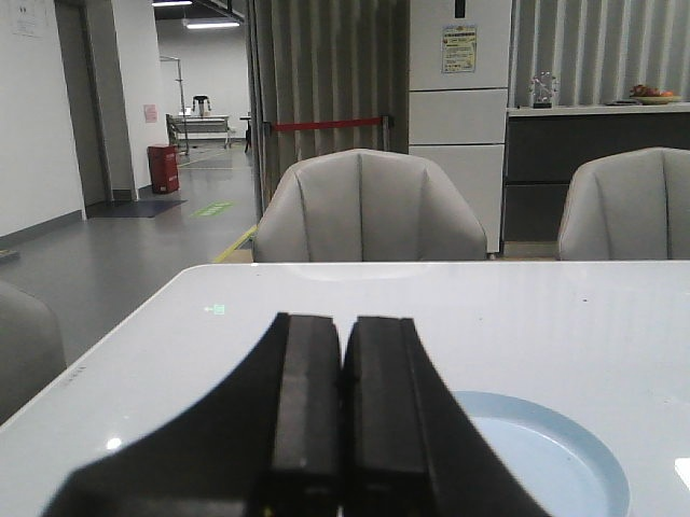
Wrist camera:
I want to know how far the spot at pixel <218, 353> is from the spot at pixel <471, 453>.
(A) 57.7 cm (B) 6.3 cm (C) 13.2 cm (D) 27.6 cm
A
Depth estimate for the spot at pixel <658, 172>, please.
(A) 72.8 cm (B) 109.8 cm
B
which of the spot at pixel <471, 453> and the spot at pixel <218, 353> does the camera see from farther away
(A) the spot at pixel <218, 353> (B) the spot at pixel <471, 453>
A
